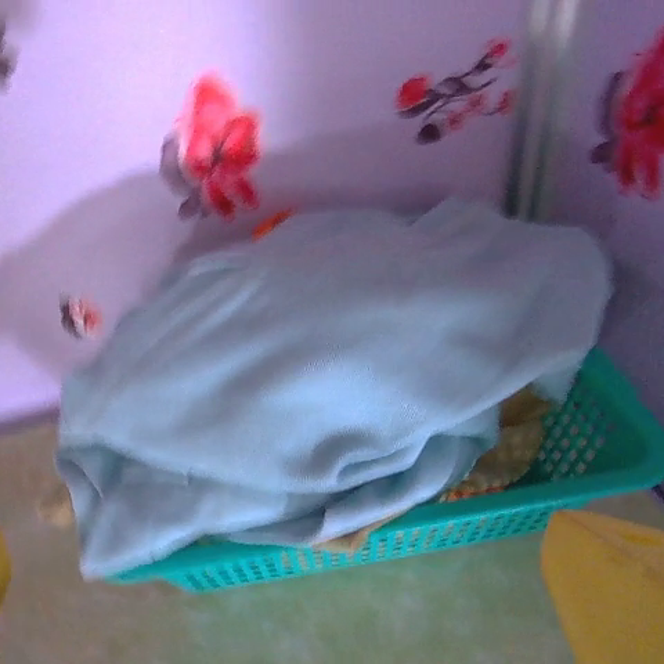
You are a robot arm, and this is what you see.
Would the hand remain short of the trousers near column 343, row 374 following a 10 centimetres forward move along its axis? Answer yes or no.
Yes.
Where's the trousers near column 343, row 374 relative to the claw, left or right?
Right.
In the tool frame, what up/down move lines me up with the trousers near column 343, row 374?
6.5 centimetres down.
